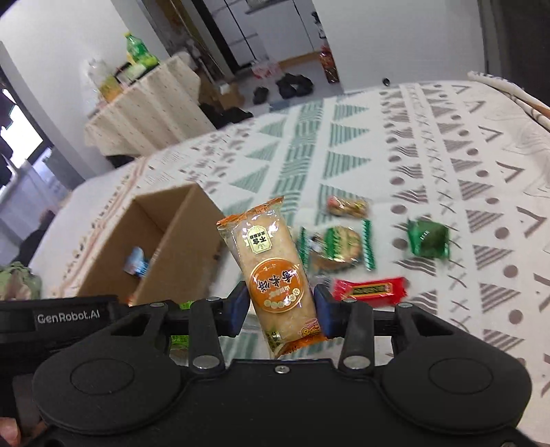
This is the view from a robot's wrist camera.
**Question:** Estimate the real-world distance between the spot at pixel (132, 288) and the spot at pixel (293, 135). In m, please. Format: JSON
**Answer:** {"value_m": 0.403}

**Question:** Say the depth of the spot at pixel (278, 133). In m, please. Format: JSON
**Answer:** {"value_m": 0.515}

**Question:** Say the depth of the spot at pixel (344, 78). In m, please. Format: JSON
**Answer:** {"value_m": 1.303}

**Question:** So is the spot at pixel (186, 282) further from the camera than 0.41 meters, would you say? Format: JSON
**Answer:** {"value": false}

**Question:** Depth of the spot at pixel (132, 288) from the viewer, in m? Format: JSON
**Answer:** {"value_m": 0.347}

**Question:** How far away does the spot at pixel (365, 258) sit from the point where this was shot, in m? Format: JSON
**Answer:** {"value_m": 0.250}

